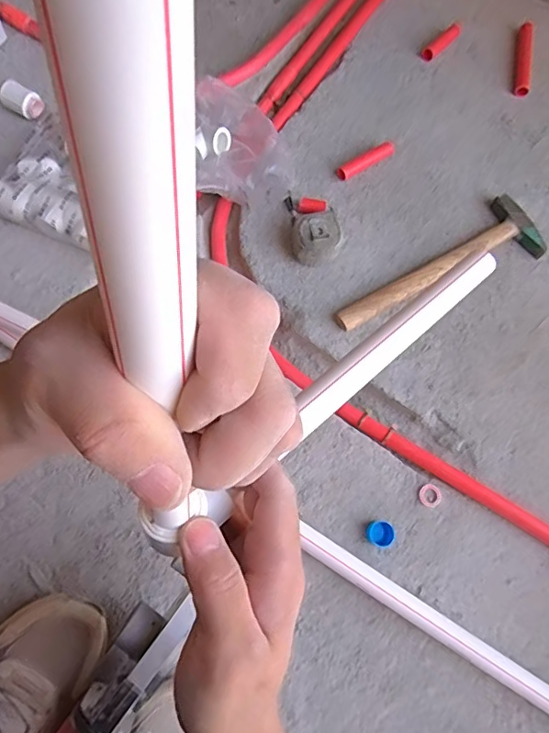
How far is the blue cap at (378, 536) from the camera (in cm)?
58.8
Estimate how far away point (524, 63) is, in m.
0.79
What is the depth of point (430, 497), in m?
0.60
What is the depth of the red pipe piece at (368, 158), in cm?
73.3
